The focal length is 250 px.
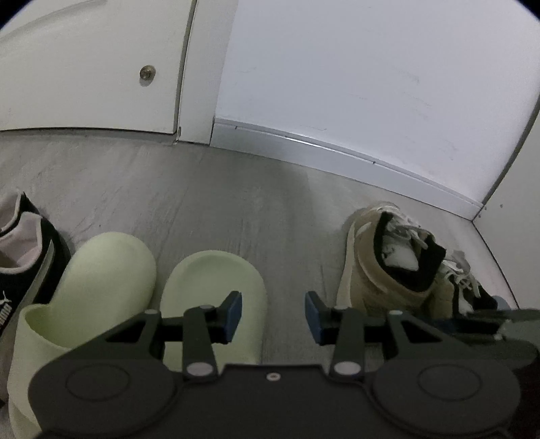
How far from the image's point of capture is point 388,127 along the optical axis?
0.440 meters

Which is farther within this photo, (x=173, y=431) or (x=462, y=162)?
(x=462, y=162)

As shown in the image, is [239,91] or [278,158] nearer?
[239,91]

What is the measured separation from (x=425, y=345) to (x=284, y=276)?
22.6cm

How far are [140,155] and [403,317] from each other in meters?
0.452

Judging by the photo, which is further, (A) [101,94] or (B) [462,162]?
(B) [462,162]

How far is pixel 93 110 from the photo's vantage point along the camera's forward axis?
1.268ft

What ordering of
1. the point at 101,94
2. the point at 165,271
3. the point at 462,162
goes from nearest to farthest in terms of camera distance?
the point at 165,271
the point at 101,94
the point at 462,162

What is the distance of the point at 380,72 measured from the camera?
36.6 centimetres

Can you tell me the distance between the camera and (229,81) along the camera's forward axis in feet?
1.277

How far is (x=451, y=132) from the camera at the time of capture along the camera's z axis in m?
0.428

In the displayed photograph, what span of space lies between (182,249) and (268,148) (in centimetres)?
27.9

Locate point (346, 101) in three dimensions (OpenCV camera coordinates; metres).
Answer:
(0.128, -0.242, 0.412)

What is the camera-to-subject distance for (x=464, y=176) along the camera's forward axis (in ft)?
1.631

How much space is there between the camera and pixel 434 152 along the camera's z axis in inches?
18.35

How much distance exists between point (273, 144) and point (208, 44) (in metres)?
0.229

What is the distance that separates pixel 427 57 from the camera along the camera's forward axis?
330 mm

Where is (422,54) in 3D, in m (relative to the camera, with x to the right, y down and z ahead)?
(0.272, -0.332, 0.326)

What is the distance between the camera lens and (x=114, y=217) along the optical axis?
277 mm

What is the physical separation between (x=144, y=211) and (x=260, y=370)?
11.93 inches

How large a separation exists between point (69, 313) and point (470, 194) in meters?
0.816

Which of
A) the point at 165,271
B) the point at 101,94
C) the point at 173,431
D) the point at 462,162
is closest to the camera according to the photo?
the point at 173,431

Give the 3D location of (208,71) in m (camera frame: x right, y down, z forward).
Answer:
(-0.121, -0.280, 0.365)
